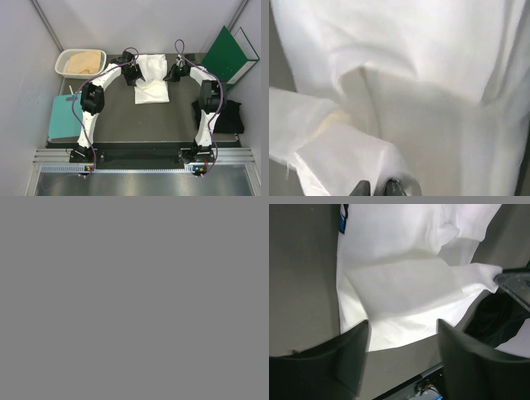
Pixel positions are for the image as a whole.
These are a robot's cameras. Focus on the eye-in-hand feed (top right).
Measured left/right from the fingertips, the white t-shirt near (x=450, y=45) sits 1.5 inches to the right.
Along the gripper's pointing direction, the white t-shirt near (x=450, y=45) lies ahead of the fingertips by 2.6 inches.
